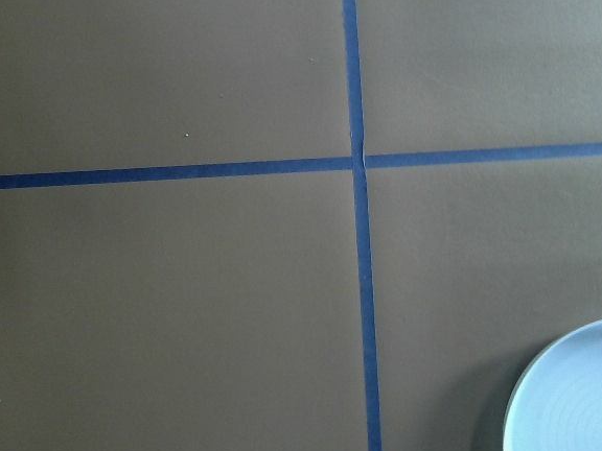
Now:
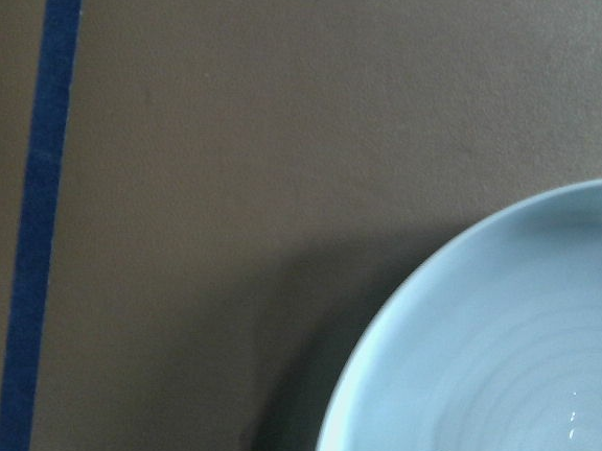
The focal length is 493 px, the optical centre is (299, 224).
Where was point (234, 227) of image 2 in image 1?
[444, 363]
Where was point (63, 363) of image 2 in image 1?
[388, 431]
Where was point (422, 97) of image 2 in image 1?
[509, 293]
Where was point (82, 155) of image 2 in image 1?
[379, 347]
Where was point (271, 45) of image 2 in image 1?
[443, 287]
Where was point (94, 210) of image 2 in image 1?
[388, 367]
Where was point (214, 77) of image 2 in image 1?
[424, 305]
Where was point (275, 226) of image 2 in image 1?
[460, 359]
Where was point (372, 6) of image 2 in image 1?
[480, 261]
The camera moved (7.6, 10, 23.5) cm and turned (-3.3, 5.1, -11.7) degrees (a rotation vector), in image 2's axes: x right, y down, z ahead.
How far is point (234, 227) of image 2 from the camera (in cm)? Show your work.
In image 1: (444, 363)
Lens distortion: small
With the camera's turn undone = (444, 363) rotated by (3.3, -5.1, 11.7) degrees = (369, 352)
Shift in x = 369 - 234 = 135 px
Pixels from centre = 369 - 299 = 70 px
Depth = (focal length * move right - pixels from centre * move ahead) / shift = (493 * 7.6 - 70 * 23.5) / 135 = (3746.8 - 1645) / 135 = 2101.8 / 135 = 15.6 cm
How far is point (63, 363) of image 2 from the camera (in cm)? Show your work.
In image 1: (388, 431)
Lens distortion: small
With the camera's turn undone = (388, 431) rotated by (3.3, -5.1, 11.7) degrees = (303, 406)
Shift in x = 303 - 63 = 240 px
Pixels from centre = 303 - 299 = 4 px
Depth = (focal length * move right - pixels from centre * move ahead) / shift = (493 * 7.6 - 4 * 23.5) / 240 = (3746.8 - 94) / 240 = 3652.8 / 240 = 15.2 cm
